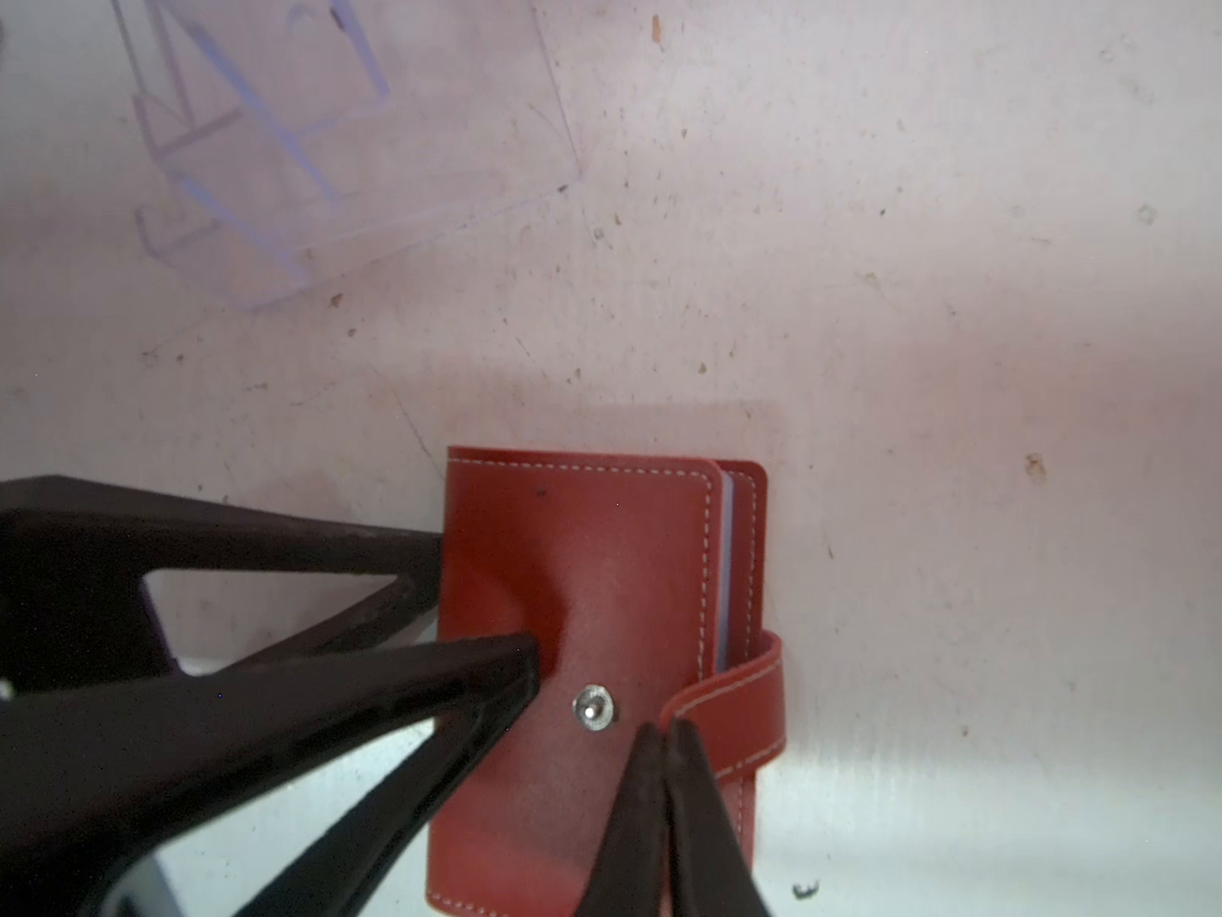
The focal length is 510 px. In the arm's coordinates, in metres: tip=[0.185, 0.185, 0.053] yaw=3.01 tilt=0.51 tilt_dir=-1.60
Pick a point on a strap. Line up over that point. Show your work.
Strap: at (737, 698)
Where the gripper would land: (656, 716)
Gap right in the image ≈ 0.017 m
Gap up in the image ≈ 0.004 m
Image right, in the arm's axes = (cos(yaw), sin(yaw)) = (cos(3.01), sin(3.01)) = (-0.991, 0.131)
Image up, in the arm's axes = (-sin(yaw), cos(yaw)) = (-0.131, -0.991)
Move = gap right × image right + gap up × image up = 0.017 × (-0.991, 0.131) + 0.004 × (-0.131, -0.991) = (-0.017, -0.002) m
Target = tip + move = (0.185, 0.185) + (-0.017, -0.002) = (0.168, 0.183) m
Length of the move = √((-0.017)² + (-0.002)²) = 0.017 m
Lined up already (within 0.02 m)? 0.017 < 0.02, so yes
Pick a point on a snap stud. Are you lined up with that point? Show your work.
Snap stud: at (594, 708)
Where the gripper would land: (656, 716)
Gap right in the image ≈ -0.014 m
Gap up in the image ≈ 0.001 m
Image right, in the arm's axes = (cos(yaw), sin(yaw)) = (cos(3.01), sin(3.01)) = (-0.991, 0.131)
Image up, in the arm's axes = (-sin(yaw), cos(yaw)) = (-0.131, -0.991)
Move = gap right × image right + gap up × image up = -0.014 × (-0.991, 0.131) + 0.001 × (-0.131, -0.991) = (0.014, -0.003) m
Target = tip + move = (0.185, 0.185) + (0.014, -0.003) = (0.199, 0.182) m
Length of the move = √(0.014² + (-0.003)²) = 0.014 m
Lined up (within 0.02 m)? 0.014 < 0.02, so yes
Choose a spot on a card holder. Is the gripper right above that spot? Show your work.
Card holder: at (590, 556)
Where the gripper would land: (656, 716)
Gap right in the image ≈ -0.014 m
Gap up in the image ≈ 0.031 m
Image right, in the arm's axes = (cos(yaw), sin(yaw)) = (cos(3.01), sin(3.01)) = (-0.991, 0.131)
Image up, in the arm's axes = (-sin(yaw), cos(yaw)) = (-0.131, -0.991)
Move = gap right × image right + gap up × image up = -0.014 × (-0.991, 0.131) + 0.031 × (-0.131, -0.991) = (0.010, -0.033) m
Target = tip + move = (0.185, 0.185) + (0.010, -0.033) = (0.195, 0.152) m
Length of the move = √(0.010² + (-0.033)²) = 0.034 m
Lined up (within 0.02 m)? 0.034 ≥ 0.02, so no
